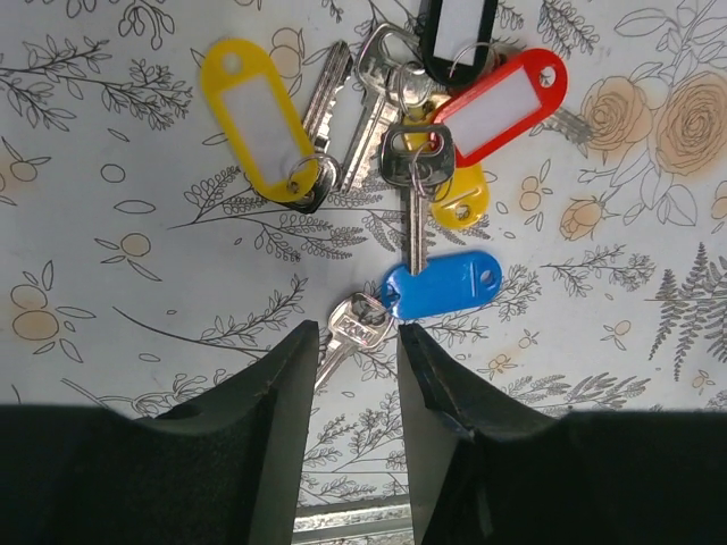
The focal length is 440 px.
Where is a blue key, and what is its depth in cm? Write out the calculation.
Location: (456, 283)
Edges: (382, 297), (501, 273)
Apparent span = √((501 − 382)² + (297 − 273)²) = 121 px
Physical span ≈ 4.9 cm
Depth = focal length × physical span ÷ apparent span = 440 × 4.9 ÷ 121 = 17.8 cm
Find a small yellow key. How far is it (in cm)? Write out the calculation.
Location: (243, 87)
Edges: (227, 136), (292, 103)
Apparent span = √((292 − 227)² + (136 − 103)²) = 73 px
Physical span ≈ 2.2 cm
Depth = focal length × physical span ÷ apparent span = 440 × 2.2 ÷ 73 = 13.3 cm
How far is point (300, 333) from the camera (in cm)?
13.0
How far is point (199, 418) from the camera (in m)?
0.07
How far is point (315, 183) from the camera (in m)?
0.14
